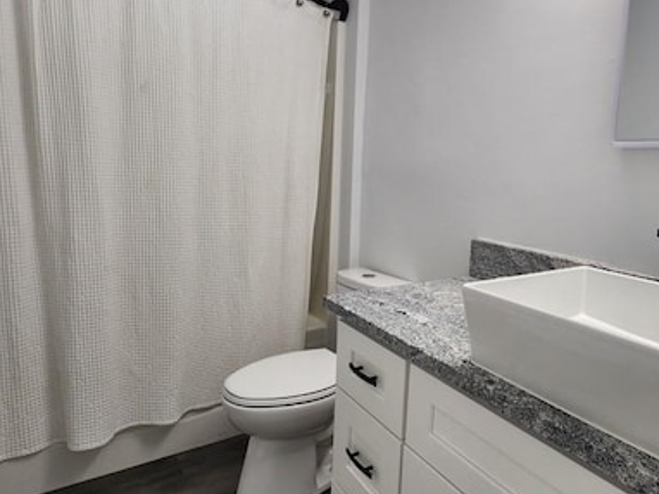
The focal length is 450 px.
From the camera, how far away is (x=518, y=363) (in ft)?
2.25

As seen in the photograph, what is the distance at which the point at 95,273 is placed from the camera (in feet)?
5.64

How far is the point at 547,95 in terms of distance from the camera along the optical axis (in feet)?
3.80

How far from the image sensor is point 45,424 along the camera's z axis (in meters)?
1.78

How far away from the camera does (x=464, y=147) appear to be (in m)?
1.44

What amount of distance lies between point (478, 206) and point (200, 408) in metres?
1.41

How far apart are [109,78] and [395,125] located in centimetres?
100

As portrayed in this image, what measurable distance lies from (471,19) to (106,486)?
81.5 inches

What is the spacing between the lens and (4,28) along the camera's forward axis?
1519mm

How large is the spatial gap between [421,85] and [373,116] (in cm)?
35

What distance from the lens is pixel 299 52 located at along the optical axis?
6.26 feet

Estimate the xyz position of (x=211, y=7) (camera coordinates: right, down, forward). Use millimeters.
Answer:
(-417, -889, 1736)

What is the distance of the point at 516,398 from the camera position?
67cm

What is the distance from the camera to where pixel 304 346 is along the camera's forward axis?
221 cm

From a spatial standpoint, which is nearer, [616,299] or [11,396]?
[616,299]

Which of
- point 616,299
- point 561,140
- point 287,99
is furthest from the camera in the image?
point 287,99

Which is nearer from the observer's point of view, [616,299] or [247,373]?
[616,299]

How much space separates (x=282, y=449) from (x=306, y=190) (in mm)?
1014

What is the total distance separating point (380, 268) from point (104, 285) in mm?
1007

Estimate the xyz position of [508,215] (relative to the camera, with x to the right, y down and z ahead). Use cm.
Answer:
(55, -10, 130)

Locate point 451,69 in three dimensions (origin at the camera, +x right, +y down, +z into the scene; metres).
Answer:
(0.42, -0.61, 1.47)

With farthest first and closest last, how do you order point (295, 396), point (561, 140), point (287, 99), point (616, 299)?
1. point (287, 99)
2. point (295, 396)
3. point (561, 140)
4. point (616, 299)
